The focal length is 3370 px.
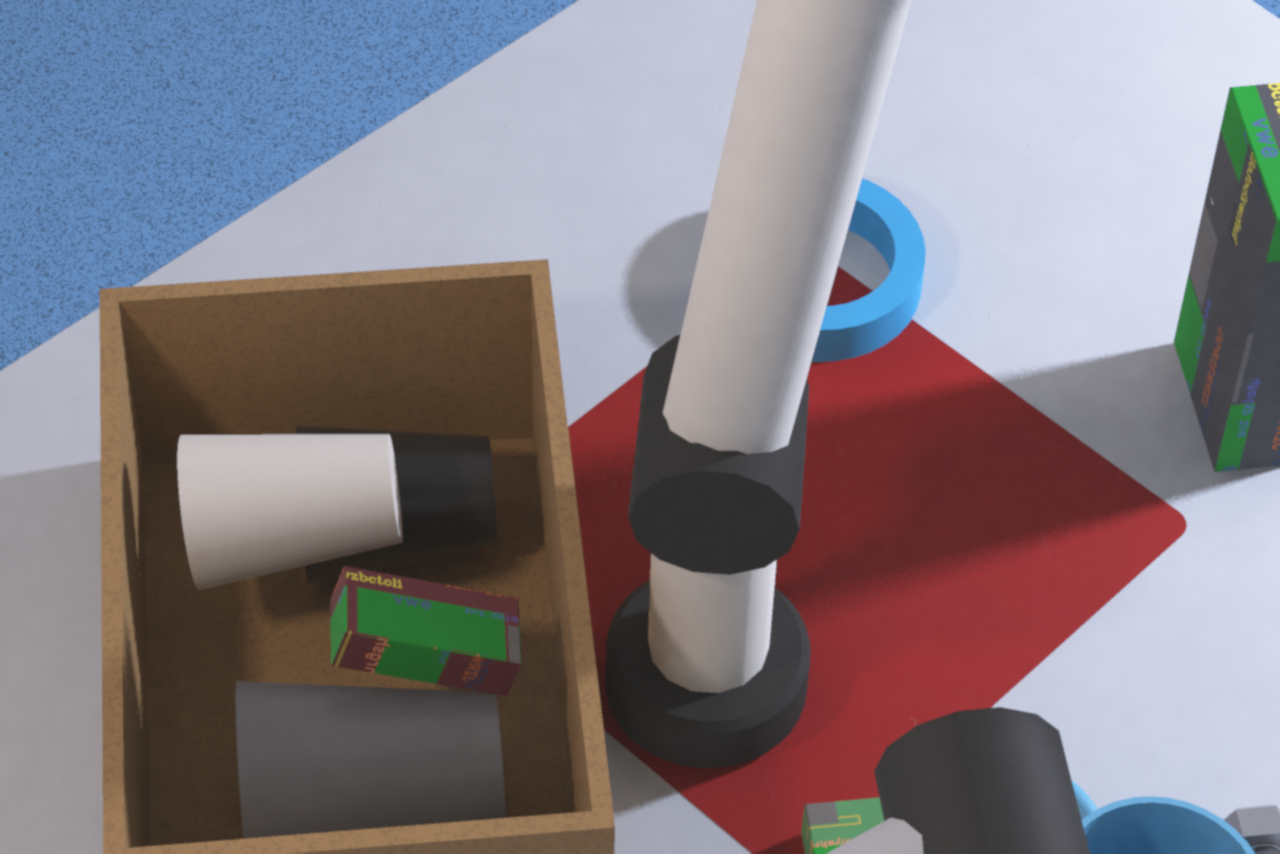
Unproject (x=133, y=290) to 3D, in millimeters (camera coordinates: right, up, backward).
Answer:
(-225, 61, -1494)

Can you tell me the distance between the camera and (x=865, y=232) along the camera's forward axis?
5.508 ft

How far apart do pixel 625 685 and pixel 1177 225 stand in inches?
16.32

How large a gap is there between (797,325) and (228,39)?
160.5cm

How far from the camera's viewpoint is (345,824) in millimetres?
1390

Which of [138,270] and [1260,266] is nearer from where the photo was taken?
[1260,266]

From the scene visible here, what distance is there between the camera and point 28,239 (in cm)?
266.2

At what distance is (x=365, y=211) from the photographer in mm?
1689

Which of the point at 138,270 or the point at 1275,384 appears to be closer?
the point at 1275,384

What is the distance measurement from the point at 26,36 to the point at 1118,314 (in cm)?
139.6

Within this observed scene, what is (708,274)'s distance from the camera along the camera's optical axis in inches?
50.09

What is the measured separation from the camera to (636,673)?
147.3 cm

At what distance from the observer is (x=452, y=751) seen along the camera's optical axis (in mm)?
1397

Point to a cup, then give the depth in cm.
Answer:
[364,757], 139.0 cm

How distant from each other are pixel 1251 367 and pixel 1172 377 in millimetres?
99

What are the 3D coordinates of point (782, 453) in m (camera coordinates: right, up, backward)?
(0.057, -0.011, -1.349)

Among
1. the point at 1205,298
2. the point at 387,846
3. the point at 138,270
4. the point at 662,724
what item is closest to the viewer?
the point at 387,846

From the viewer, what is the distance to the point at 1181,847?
1400 millimetres
